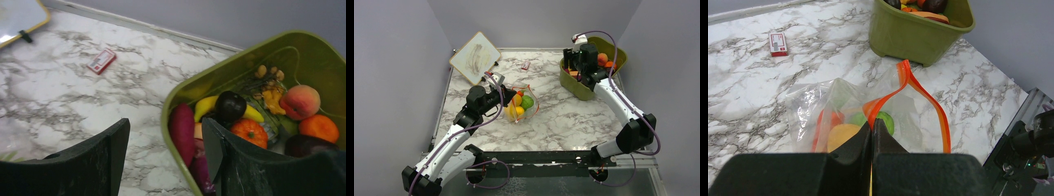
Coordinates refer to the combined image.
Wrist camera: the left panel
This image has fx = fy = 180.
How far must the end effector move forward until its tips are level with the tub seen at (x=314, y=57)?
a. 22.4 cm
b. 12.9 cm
a. 22.4 cm
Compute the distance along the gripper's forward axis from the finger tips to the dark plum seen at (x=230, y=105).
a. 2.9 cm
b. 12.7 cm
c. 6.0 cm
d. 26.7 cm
b. 12.7 cm
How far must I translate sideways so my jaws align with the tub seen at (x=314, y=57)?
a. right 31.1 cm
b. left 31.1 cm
a. right 31.1 cm
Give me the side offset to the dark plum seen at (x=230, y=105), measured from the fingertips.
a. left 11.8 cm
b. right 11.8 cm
b. right 11.8 cm
